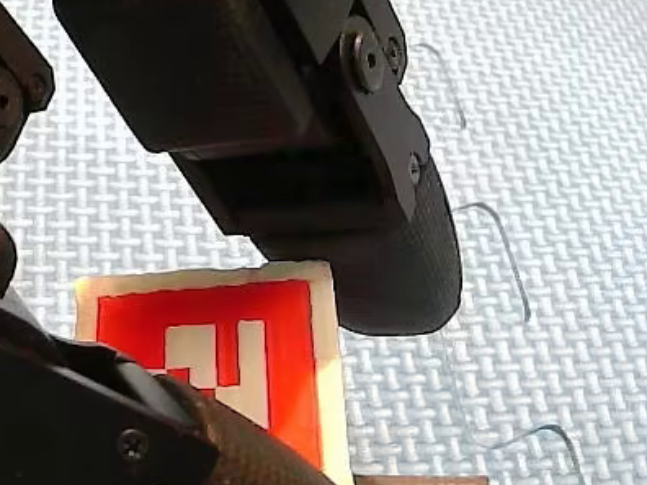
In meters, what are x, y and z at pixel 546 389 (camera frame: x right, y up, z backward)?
(0.041, -0.027, -0.199)

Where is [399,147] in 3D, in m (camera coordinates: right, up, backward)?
(0.009, 0.011, -0.134)

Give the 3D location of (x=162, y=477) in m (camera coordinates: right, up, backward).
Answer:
(-0.013, -0.019, -0.087)

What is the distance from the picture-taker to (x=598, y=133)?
10.40 inches

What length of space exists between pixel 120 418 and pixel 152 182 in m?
0.13

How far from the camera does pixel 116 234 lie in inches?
7.93

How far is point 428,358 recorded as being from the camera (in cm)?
19.7

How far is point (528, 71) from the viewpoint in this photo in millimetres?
276

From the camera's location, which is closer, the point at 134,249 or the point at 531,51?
the point at 134,249

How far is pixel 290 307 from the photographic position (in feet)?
0.44

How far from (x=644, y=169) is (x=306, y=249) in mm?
138

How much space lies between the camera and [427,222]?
14.2 centimetres

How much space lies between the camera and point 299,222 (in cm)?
14.2

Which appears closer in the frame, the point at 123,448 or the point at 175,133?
the point at 123,448

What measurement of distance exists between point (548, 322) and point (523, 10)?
0.392 ft

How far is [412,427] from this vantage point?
0.18 metres

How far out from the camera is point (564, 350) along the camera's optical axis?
20.7 centimetres

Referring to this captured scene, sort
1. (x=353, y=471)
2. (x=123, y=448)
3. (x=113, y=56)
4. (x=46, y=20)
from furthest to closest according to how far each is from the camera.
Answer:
(x=46, y=20)
(x=353, y=471)
(x=113, y=56)
(x=123, y=448)

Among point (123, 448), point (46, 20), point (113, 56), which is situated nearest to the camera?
point (123, 448)

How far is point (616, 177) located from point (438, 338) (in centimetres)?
7.7

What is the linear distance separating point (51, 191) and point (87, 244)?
1.5 centimetres

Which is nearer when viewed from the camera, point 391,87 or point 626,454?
point 391,87
